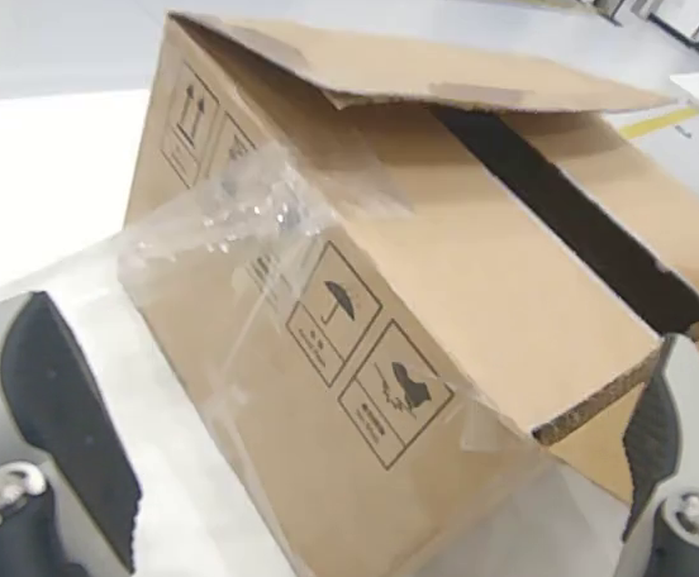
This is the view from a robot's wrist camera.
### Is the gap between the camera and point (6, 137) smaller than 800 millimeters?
yes

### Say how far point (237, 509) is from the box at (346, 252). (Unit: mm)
153 millimeters

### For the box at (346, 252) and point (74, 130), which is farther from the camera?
point (74, 130)

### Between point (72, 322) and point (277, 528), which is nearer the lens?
point (277, 528)

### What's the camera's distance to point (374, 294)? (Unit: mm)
207 millimeters

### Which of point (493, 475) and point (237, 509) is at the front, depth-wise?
point (493, 475)

